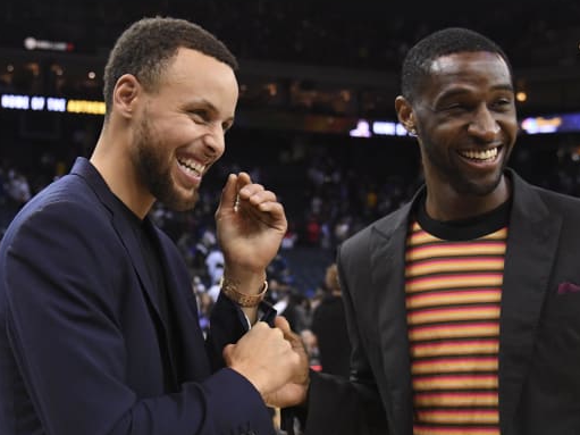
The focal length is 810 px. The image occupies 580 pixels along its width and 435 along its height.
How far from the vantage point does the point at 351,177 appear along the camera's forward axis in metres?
30.1

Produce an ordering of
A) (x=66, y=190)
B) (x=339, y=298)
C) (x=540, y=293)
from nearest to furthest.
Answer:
(x=66, y=190) < (x=540, y=293) < (x=339, y=298)

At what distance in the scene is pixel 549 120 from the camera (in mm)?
30249

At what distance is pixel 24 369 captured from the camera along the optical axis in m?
1.54

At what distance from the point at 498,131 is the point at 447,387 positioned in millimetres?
683

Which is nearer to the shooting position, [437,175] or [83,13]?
[437,175]

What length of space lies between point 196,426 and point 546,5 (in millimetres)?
34325

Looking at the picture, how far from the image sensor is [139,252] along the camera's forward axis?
1.77 meters

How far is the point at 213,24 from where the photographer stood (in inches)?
1148

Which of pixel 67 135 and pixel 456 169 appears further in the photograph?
pixel 67 135

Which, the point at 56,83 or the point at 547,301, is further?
the point at 56,83

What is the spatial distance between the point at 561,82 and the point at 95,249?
3188 centimetres

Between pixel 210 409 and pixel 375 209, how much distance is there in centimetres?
2654

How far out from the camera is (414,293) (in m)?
2.22

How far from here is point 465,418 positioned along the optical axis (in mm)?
2039

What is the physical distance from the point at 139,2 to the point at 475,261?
2908 cm

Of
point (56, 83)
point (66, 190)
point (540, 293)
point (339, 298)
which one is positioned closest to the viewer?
point (66, 190)

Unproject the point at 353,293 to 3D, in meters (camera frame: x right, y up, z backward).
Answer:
(0.18, -0.22, -2.35)

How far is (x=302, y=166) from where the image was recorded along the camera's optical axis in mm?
30382

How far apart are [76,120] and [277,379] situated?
27.8m

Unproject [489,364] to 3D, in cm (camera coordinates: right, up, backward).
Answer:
(50, -37, -204)

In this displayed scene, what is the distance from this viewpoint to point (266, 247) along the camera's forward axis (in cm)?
213

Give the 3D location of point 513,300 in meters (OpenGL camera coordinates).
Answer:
(0.56, -0.21, -2.01)
